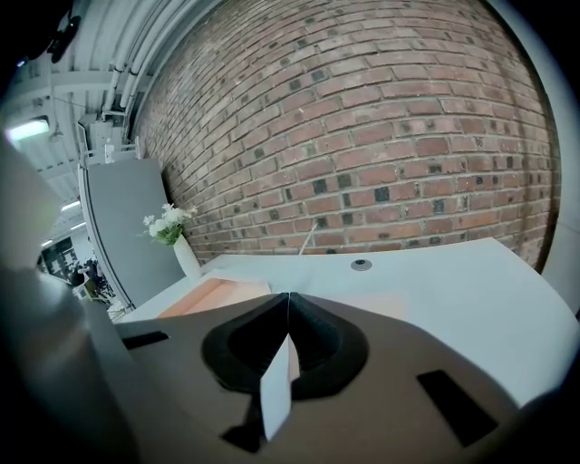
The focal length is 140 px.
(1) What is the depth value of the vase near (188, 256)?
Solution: Roughly 47.9 centimeters from the viewpoint.
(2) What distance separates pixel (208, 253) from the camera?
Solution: 84.0 centimeters.
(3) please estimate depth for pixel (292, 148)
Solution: I'd say 41.3 centimeters.
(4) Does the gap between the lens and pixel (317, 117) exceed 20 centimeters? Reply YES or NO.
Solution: YES.
